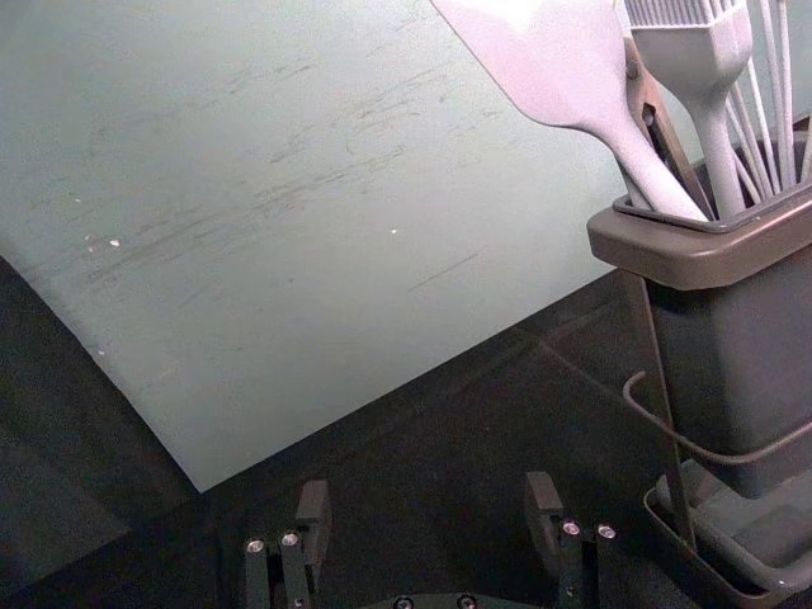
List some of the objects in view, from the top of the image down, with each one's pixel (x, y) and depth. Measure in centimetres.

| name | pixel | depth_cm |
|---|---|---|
| pink spatula | [561, 62] | 14.9 |
| brown tongs | [647, 108] | 16.6 |
| gray utensil holder | [731, 302] | 15.5 |

